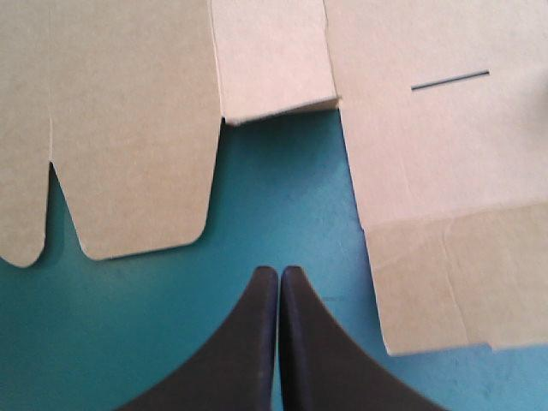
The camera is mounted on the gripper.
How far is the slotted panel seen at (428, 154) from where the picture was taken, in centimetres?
Roughly 34.7 centimeters from the viewpoint.
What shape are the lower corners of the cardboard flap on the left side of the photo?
The lower corners of that flap are rounded.
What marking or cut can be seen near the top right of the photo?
There is a thin, dark, straight slit in the cardboard there.
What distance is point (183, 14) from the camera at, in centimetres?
Around 40.5 centimeters.
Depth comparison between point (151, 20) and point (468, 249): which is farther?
Point (151, 20), it's more distant.
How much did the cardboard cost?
The photo can't tell that.
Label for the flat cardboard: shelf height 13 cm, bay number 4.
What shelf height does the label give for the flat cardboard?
The label gives a shelf height of 13 cm.
